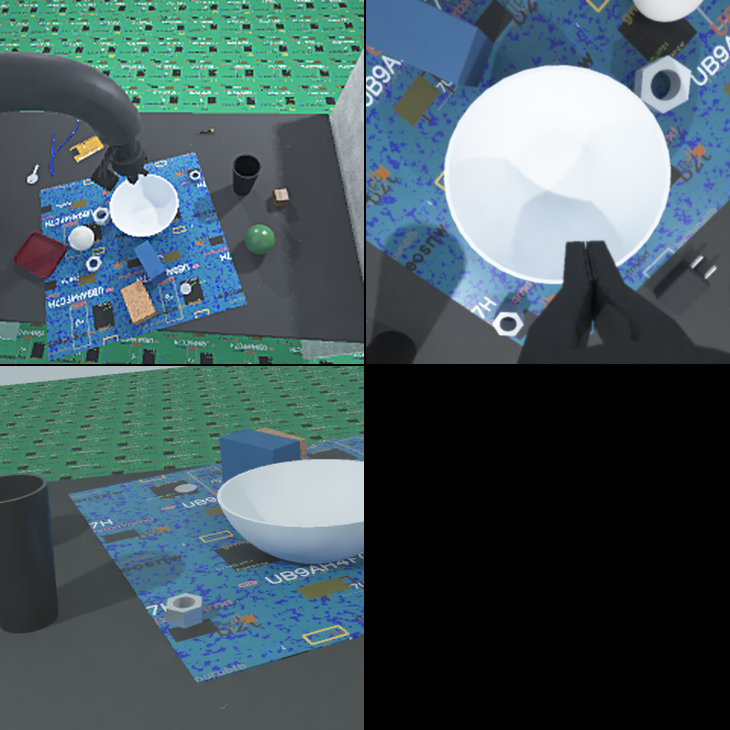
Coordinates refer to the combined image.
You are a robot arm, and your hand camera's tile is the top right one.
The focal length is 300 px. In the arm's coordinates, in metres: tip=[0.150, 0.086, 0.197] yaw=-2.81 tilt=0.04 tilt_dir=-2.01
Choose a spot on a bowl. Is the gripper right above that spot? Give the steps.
Bowl: at (556, 170)
Going straight down, the gripper lands at: (562, 167)
Error right in the image ≈ -0.005 m
Error up in the image ≈ -0.002 m
Image right, in the arm's axes = (cos(yaw), sin(yaw)) = (cos(-2.81), sin(-2.81)) = (-0.946, -0.326)
Image up, in the arm's axes = (-sin(yaw), cos(yaw)) = (0.326, -0.946)
Move = error right × image right + error up × image up = -0.005 × (-0.946, -0.326) + (-0.002) × (0.326, -0.946) = (0.004, 0.004) m
New position = tip + move = (0.150, 0.086) + (0.004, 0.004) = (0.154, 0.090) m
Distance to move = √(0.004² + 0.004²) = 0.006 m
Lined up (within 0.02 m)? 0.006 < 0.02, so yes
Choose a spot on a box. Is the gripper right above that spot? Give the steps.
Box: at (410, 30)
Going straight down, the gripper lands at: (562, 167)
Error right in the image ≈ -0.093 m
Error up in the image ≈ 0.103 m
Image right, in the arm's axes = (cos(yaw), sin(yaw)) = (cos(-2.81), sin(-2.81)) = (-0.946, -0.326)
Image up, in the arm's axes = (-sin(yaw), cos(yaw)) = (0.326, -0.946)
Move = error right × image right + error up × image up = -0.093 × (-0.946, -0.326) + 0.103 × (0.326, -0.946) = (0.122, -0.067) m
New position = tip + move = (0.150, 0.086) + (0.122, -0.067) = (0.272, 0.019) m
Distance to move = √(0.122² + (-0.067)²) = 0.139 m
Lined up (within 0.02 m)? 0.139 ≥ 0.02, so no
